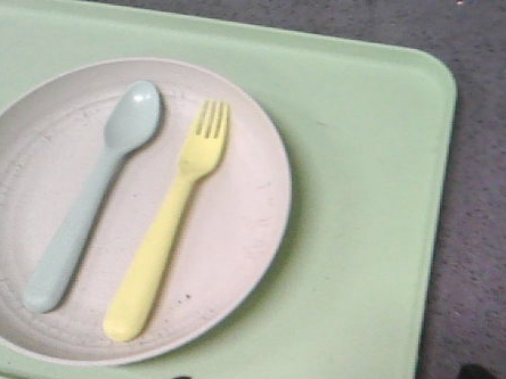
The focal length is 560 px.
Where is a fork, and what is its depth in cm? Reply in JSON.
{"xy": [166, 239], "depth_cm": 32.9}
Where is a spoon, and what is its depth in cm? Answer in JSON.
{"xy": [88, 195], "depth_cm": 34.0}
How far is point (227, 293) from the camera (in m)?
0.316
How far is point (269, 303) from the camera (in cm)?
32.0
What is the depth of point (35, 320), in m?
0.307
